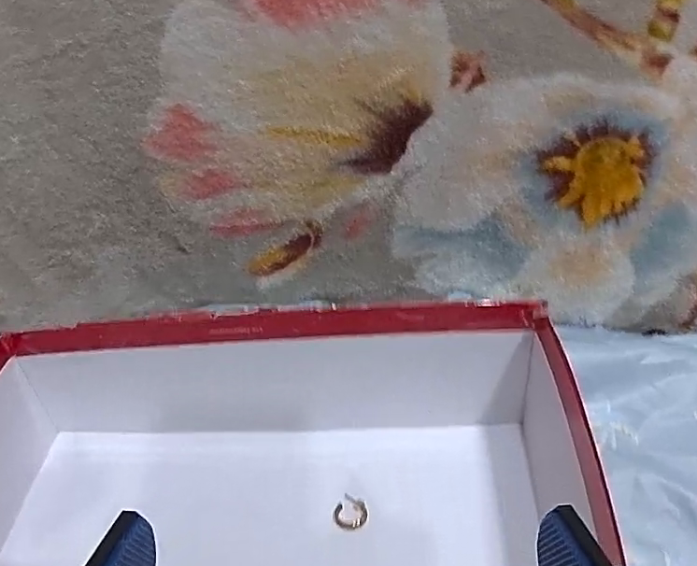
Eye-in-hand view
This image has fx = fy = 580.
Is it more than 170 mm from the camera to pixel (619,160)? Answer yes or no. yes
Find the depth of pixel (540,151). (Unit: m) 0.312 m
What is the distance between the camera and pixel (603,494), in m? 0.185 m
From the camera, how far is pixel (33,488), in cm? 32.5 cm
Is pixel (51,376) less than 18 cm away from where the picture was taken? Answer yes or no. no
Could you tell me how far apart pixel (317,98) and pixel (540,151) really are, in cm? 12.7 cm
